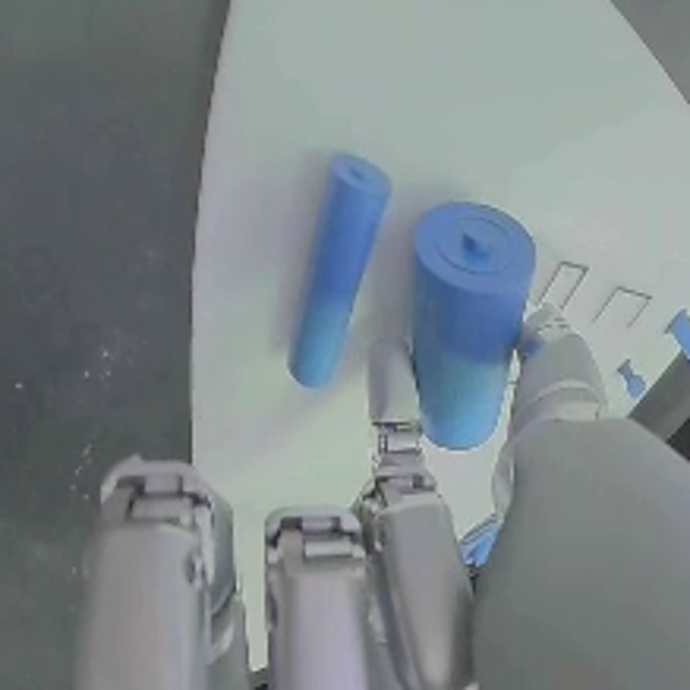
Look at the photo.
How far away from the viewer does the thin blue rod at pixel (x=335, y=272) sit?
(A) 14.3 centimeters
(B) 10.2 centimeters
B
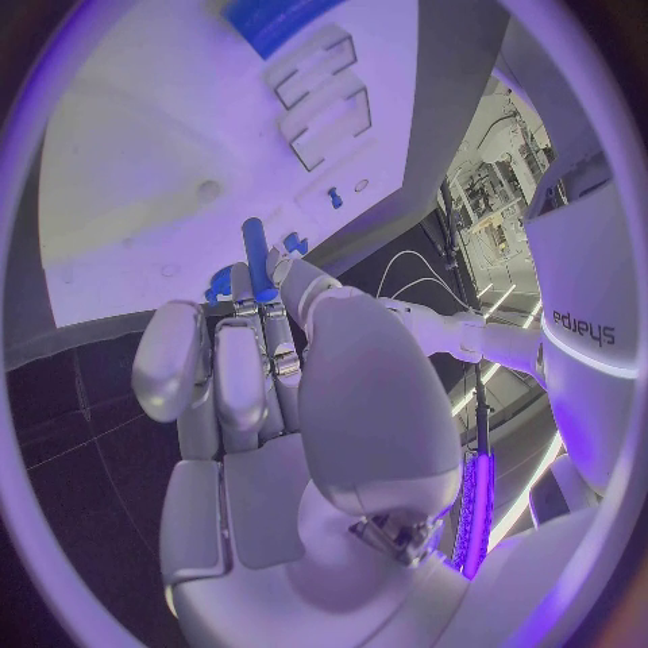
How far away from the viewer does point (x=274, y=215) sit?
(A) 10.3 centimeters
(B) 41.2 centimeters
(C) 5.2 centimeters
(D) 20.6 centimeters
D
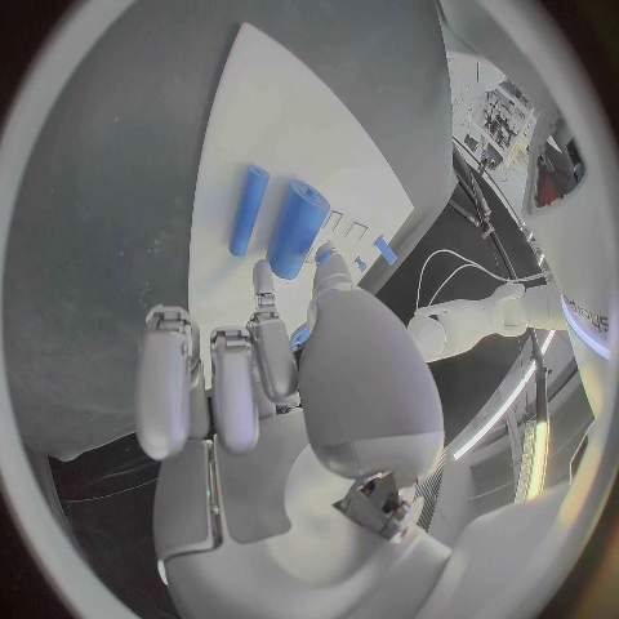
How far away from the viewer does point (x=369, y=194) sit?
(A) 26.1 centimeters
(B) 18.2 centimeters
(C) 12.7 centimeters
B
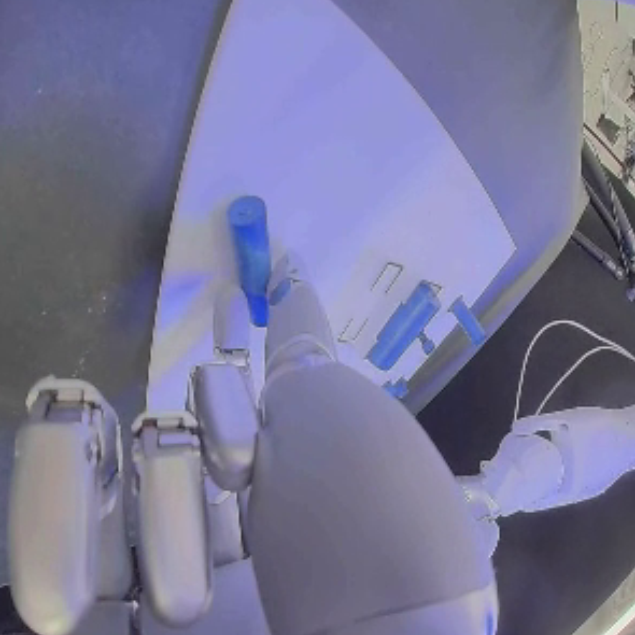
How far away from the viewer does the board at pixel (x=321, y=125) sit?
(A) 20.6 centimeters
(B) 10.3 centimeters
B
